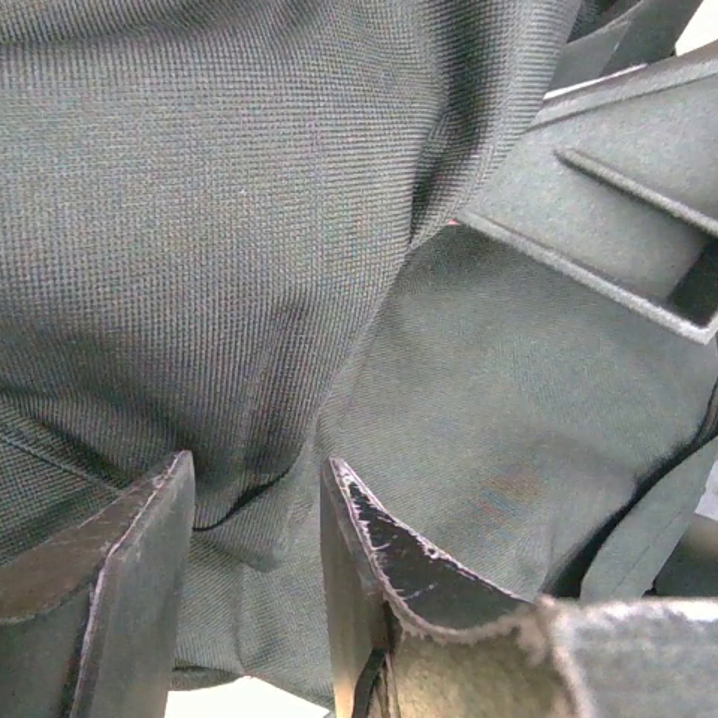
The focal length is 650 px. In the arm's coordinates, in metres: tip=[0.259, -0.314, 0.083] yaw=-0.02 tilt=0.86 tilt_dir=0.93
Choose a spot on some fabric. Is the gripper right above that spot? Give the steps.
Fabric: pixel (57, 247)
Where the gripper would land: (255, 467)
Offset right in the picture: about -0.044 m
Offset up in the picture: about 0.050 m
Picture right, in the arm's axes = (cos(yaw), sin(yaw)) = (cos(-0.02), sin(-0.02)) = (1.000, -0.020)
Picture up, in the arm's axes = (-sin(yaw), cos(yaw)) = (0.020, 1.000)
Move = offset right * picture right + offset up * picture up = -0.044 * (1.000, -0.020) + 0.050 * (0.020, 1.000) = (-0.043, 0.051) m
Goal = tip + move = (0.259, -0.314) + (-0.043, 0.051) = (0.216, -0.263) m
Length of the move = sqrt((-0.043)^2 + 0.051^2) = 0.067 m
Lined up (within 0.02 m)? 0.067 >= 0.02, so no
